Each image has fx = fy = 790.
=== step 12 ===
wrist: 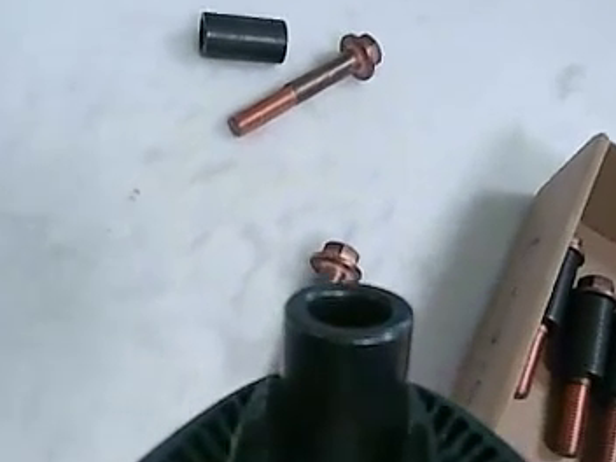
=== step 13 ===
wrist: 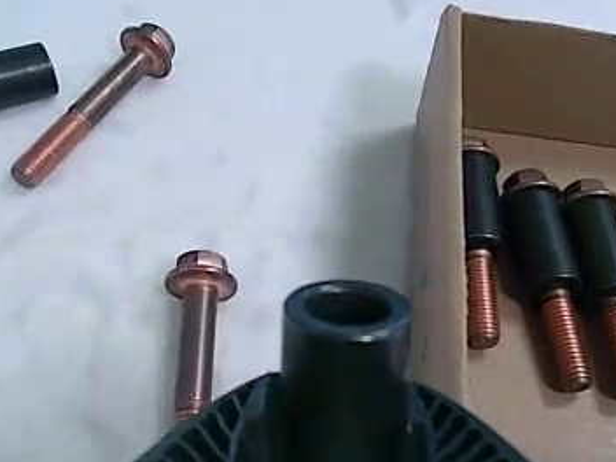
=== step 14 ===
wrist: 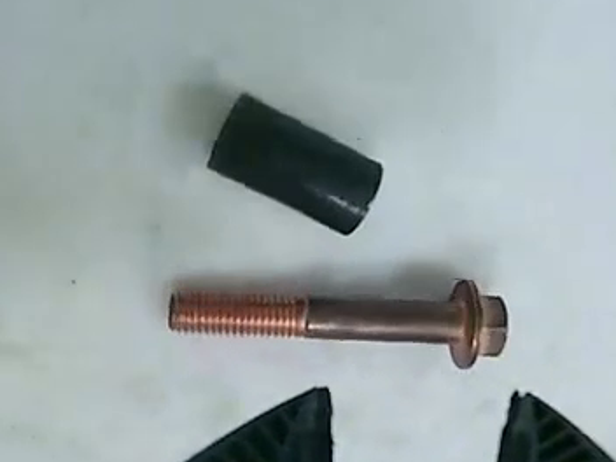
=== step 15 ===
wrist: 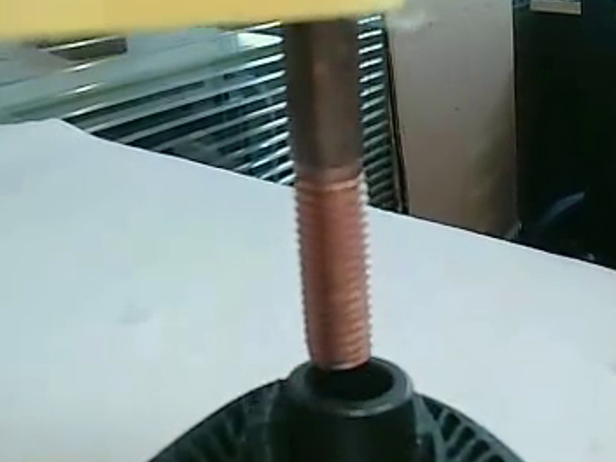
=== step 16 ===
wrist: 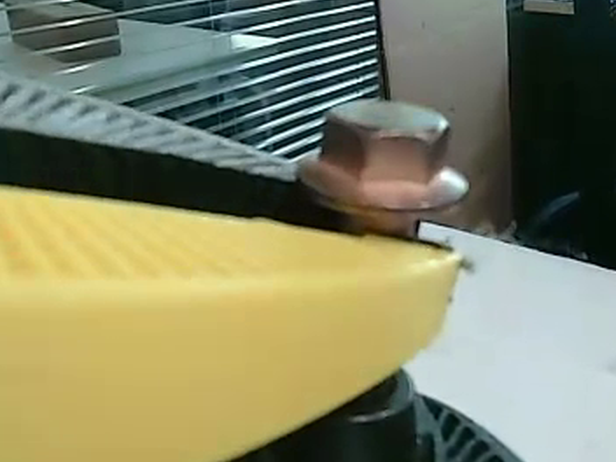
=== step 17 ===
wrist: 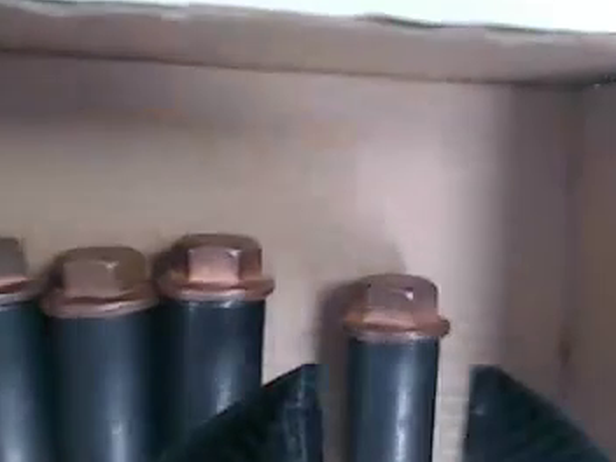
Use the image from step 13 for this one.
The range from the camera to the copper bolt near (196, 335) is 244 mm.
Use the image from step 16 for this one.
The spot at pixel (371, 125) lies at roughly 107 mm from the camera.
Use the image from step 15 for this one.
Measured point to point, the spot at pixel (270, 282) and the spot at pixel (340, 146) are 361 mm apart.
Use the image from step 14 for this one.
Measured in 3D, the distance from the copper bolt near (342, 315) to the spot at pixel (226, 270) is 28 mm.
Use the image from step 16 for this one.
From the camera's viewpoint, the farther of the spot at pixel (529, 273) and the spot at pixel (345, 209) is the spot at pixel (529, 273).
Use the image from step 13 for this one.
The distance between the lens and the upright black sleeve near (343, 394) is 118 mm.
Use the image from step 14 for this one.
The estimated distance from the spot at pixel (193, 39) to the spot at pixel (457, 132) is 63 mm.
